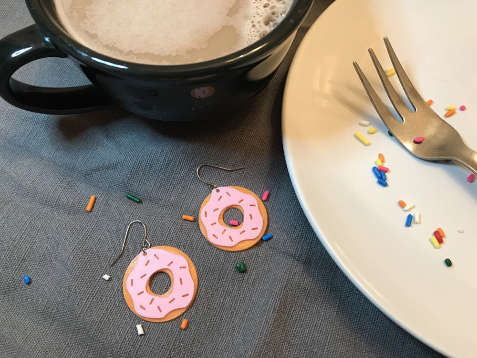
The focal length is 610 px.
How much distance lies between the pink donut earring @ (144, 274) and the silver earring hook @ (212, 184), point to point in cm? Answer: 4.2 cm
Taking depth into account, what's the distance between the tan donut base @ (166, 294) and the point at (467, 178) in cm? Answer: 11.5 cm
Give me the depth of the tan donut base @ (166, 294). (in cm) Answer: 20.9 cm
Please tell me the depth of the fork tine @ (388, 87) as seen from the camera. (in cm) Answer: 23.4 cm
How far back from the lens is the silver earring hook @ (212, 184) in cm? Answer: 22.9 cm
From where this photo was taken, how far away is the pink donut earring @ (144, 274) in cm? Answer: 21.1 cm
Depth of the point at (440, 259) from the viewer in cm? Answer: 20.8 cm
